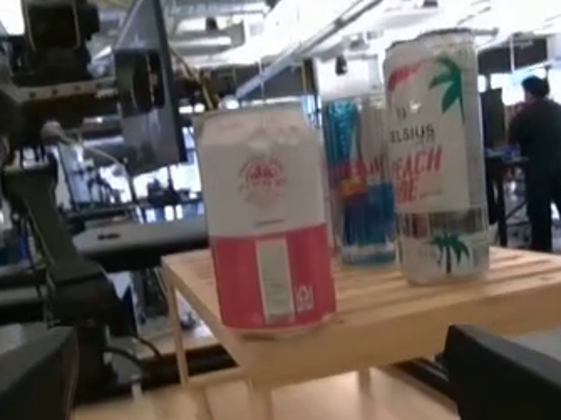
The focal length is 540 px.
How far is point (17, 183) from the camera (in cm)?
79.0
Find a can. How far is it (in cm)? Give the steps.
Location: (431, 64)
Edge pixels: (427, 33), (446, 282)
Size in pixels = sqrt((446 - 427)^2 + (282 - 33)^2) = 250 px
Real size: about 15.5 cm
Distance from the camera = focal length * real size / size in pixels = 540 * 15.5 / 250 = 33.5 cm
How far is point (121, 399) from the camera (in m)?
0.675
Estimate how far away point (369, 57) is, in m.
4.999
